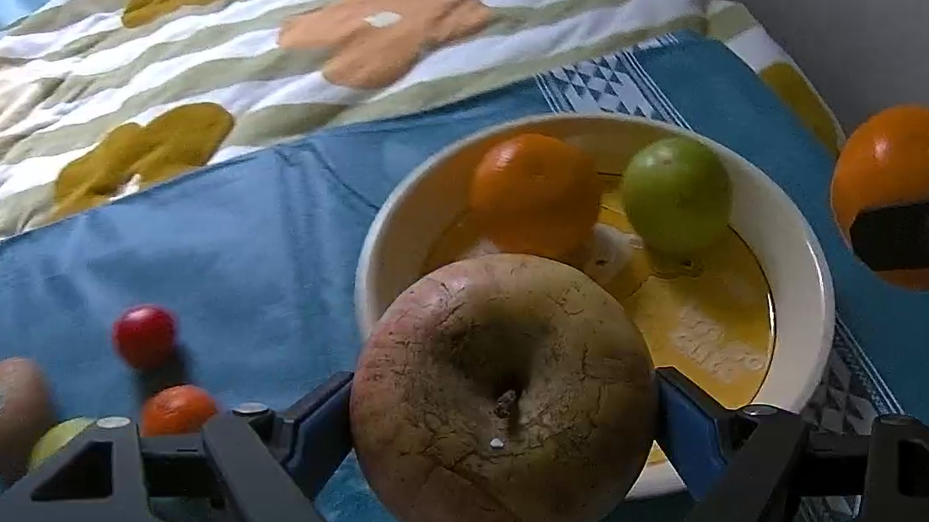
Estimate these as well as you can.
how far away is the green apple @ <673, 185> from the russet apple @ <505, 398>
In inches, please.
=> 6.9 inches
Ignore everything else; how wide is the green apple @ <673, 185>, in inches?
=> 2.0 inches
nearer the camera? the flowered quilt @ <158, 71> or the green apple @ <673, 185>
=> the green apple
